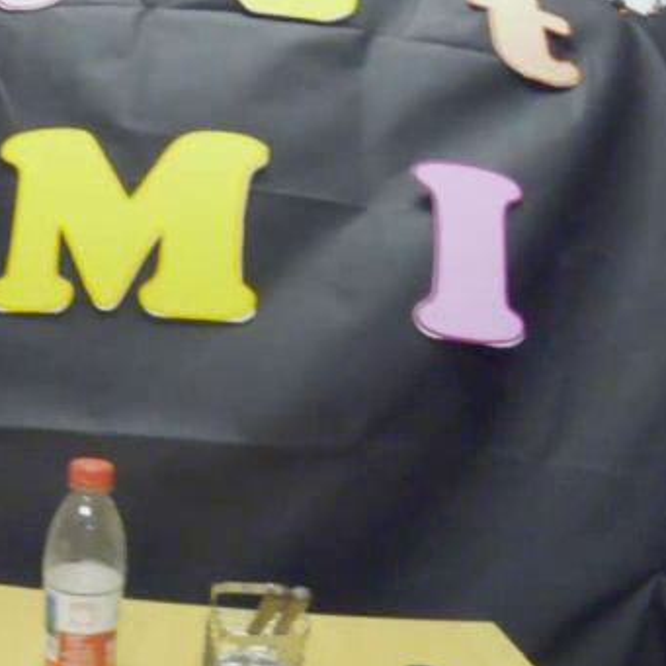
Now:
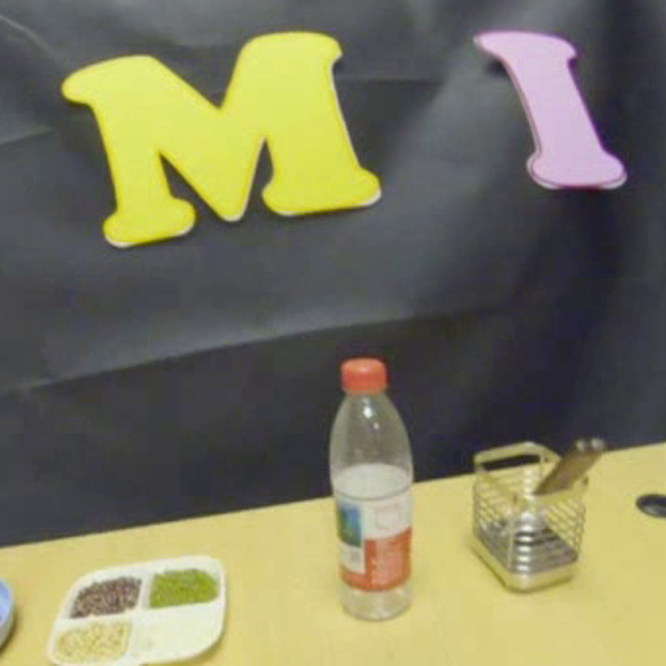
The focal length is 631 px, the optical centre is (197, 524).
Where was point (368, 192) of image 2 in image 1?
[241, 309]
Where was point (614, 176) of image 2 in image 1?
[508, 335]
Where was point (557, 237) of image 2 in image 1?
[429, 390]
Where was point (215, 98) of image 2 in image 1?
[130, 186]
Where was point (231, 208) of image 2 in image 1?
[106, 297]
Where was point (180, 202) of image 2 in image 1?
[63, 281]
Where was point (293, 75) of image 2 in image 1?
[211, 177]
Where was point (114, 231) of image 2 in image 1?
out of view
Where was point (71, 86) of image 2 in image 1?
[9, 147]
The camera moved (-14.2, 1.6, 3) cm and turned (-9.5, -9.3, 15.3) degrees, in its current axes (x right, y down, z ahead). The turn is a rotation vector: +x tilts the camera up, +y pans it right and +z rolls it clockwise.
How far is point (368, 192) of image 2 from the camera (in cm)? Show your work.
In image 1: (241, 309)
Lens distortion: too large to triangulate
Depth ≈ 68.5 cm
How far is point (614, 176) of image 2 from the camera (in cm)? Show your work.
In image 1: (508, 335)
Lens distortion: too large to triangulate
Depth ≈ 60.8 cm
